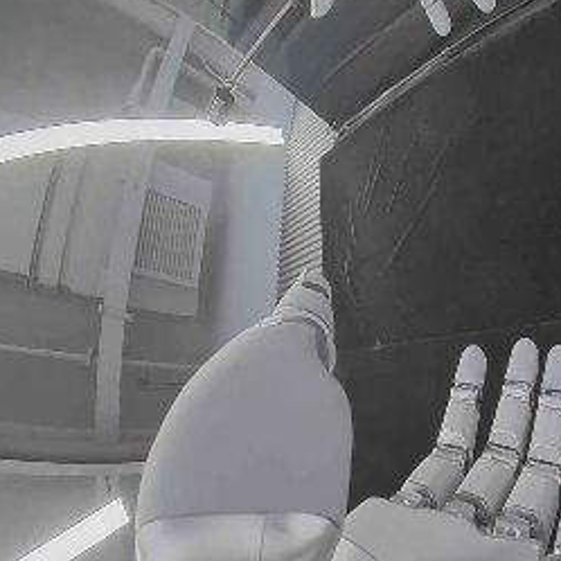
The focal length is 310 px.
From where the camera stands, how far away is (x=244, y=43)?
1.223 metres

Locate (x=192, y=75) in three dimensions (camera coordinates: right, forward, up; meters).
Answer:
(-0.936, 2.878, 1.595)

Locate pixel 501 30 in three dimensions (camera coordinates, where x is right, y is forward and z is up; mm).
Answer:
(678, 752, 729)

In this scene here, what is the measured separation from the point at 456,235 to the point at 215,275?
2205mm

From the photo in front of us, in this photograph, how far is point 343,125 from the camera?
5.189 ft

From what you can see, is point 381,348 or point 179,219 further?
point 179,219

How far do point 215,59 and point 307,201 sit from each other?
6.250ft

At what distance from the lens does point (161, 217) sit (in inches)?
100.75

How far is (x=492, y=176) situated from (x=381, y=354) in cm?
66.9

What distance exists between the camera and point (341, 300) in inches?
55.94

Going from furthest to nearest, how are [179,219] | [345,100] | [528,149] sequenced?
[179,219], [345,100], [528,149]

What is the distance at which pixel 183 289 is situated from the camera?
2633mm

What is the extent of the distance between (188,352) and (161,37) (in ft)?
7.742

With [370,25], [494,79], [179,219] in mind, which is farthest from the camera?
[179,219]

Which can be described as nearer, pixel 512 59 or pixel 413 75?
pixel 512 59

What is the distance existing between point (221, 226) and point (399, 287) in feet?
6.679

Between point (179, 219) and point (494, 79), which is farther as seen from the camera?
point (179, 219)

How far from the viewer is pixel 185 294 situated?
2.646 metres

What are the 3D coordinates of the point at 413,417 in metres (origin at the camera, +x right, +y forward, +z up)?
(0.450, 0.952, -0.384)

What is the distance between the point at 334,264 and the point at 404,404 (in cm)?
68.0

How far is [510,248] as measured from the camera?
0.701m

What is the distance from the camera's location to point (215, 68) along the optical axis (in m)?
2.962

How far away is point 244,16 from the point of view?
111.4cm
